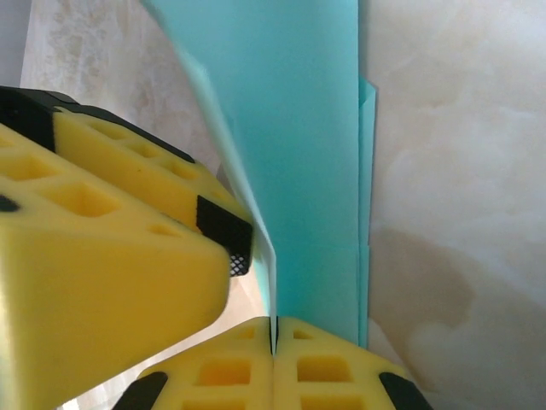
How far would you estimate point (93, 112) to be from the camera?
0.105 meters

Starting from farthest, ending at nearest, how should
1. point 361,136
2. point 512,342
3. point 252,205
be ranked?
1. point 252,205
2. point 361,136
3. point 512,342

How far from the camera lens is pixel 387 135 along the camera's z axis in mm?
79

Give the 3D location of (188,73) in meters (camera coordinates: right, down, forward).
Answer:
(-0.036, -0.057, 0.141)

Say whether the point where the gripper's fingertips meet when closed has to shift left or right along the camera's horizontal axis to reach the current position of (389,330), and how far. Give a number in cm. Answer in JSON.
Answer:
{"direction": "right", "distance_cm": 2.6}

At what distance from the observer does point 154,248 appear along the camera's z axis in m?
0.055

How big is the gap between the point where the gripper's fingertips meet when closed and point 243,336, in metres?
0.017

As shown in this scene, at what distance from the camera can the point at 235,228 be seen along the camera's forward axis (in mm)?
86

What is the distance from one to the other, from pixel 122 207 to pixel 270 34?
72mm

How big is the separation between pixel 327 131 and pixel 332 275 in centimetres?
3.8

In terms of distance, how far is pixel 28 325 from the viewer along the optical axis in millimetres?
47

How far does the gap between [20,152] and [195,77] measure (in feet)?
0.280

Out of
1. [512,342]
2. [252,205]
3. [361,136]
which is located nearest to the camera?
[512,342]

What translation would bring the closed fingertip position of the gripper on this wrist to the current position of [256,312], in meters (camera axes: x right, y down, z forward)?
(-0.006, -0.002, 0.016)

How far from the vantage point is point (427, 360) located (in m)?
0.071

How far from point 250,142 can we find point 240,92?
0.018 m

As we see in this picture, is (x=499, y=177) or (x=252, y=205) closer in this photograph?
(x=499, y=177)

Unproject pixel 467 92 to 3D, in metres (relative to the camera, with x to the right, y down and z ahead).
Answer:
(0.039, -0.023, 0.067)

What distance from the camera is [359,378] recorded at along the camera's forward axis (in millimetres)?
62

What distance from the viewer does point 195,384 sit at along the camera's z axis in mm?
61

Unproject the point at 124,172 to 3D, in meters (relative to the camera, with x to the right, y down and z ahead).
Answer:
(-0.039, -0.010, 0.088)

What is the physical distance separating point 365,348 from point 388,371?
0.018 m

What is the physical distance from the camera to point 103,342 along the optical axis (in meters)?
0.054

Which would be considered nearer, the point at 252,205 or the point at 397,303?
the point at 397,303

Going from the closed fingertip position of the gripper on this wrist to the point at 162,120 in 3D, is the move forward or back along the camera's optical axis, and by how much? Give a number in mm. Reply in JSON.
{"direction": "forward", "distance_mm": 64}

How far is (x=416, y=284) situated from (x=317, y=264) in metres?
0.026

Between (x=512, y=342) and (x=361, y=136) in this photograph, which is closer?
(x=512, y=342)
